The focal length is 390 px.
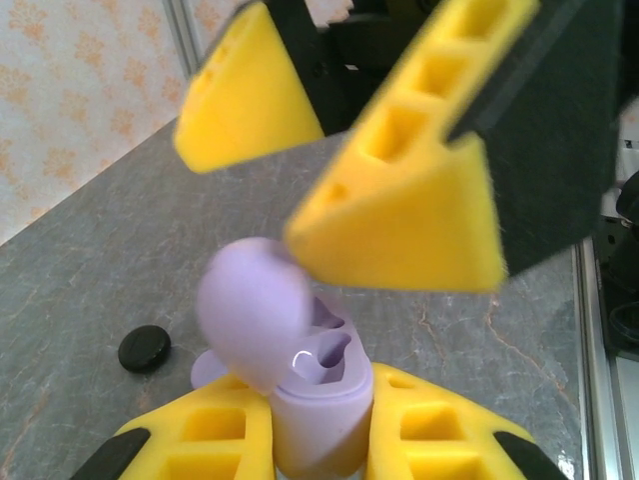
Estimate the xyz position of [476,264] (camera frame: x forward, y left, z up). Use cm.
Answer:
(6.9, -2.9, -0.4)

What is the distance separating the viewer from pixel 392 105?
6.9 centimetres

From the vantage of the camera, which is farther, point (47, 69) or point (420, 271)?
point (47, 69)

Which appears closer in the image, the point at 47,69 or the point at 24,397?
the point at 24,397

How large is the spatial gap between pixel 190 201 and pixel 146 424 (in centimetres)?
54.5

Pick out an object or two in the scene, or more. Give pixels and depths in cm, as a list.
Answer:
- lilac disc [205,370]: 35.6 cm
- black disc [145,348]: 37.7 cm
- lilac charging case [319,410]: 6.4 cm

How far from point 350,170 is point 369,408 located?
42mm

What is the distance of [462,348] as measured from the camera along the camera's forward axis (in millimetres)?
374

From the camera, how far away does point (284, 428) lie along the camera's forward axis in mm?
67

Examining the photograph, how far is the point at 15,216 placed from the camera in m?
0.571

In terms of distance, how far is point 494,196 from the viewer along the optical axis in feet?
0.200

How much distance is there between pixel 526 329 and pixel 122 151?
705 millimetres

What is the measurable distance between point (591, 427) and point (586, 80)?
36.0 centimetres

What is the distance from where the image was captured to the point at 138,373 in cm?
37.9

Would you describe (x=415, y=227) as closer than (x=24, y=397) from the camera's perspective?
Yes

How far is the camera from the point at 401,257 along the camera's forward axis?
72 mm

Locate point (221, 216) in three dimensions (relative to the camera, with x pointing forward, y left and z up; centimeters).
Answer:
(54.6, 13.0, 3.4)

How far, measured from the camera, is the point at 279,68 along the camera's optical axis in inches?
5.87
